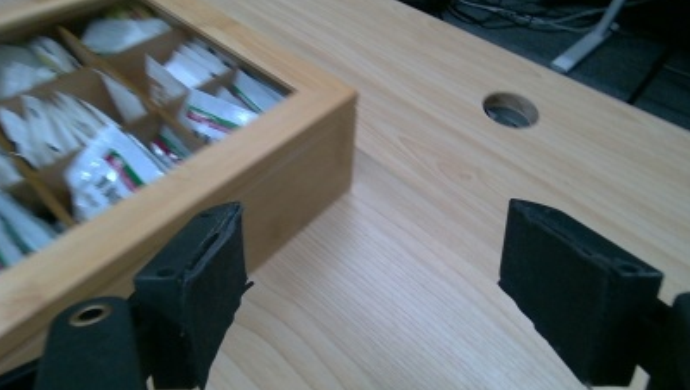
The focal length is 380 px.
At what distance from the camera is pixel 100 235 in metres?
0.14

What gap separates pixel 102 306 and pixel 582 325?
3.38 inches

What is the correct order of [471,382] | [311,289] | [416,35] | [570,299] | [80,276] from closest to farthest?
1. [570,299]
2. [80,276]
3. [471,382]
4. [311,289]
5. [416,35]

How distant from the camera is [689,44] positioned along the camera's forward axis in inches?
61.28

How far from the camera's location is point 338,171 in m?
0.25

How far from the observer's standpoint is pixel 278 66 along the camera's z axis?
8.65 inches

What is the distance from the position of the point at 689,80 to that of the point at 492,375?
1833 mm

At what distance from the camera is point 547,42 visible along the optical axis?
1.60 meters

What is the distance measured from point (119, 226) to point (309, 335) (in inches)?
4.53

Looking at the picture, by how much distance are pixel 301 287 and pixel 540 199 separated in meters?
0.18

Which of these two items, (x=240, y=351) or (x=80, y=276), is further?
(x=240, y=351)

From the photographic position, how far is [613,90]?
141.2 centimetres

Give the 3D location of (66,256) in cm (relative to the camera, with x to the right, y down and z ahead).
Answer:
(-10.5, 2.3, 13.9)

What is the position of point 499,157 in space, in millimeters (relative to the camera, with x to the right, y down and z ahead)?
(123, -30, 299)

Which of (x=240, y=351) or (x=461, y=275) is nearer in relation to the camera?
(x=240, y=351)

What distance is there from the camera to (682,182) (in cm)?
28.9

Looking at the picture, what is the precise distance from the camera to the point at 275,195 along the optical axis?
0.20 meters

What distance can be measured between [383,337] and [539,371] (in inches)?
3.35

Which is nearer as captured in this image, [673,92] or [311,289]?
[311,289]

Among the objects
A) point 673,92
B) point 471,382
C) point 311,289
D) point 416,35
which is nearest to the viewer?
point 471,382

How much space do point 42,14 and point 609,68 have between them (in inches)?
71.39

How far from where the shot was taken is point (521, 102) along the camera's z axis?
0.34 m

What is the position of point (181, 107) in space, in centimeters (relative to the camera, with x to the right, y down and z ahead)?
(-9.5, -5.1, 21.7)
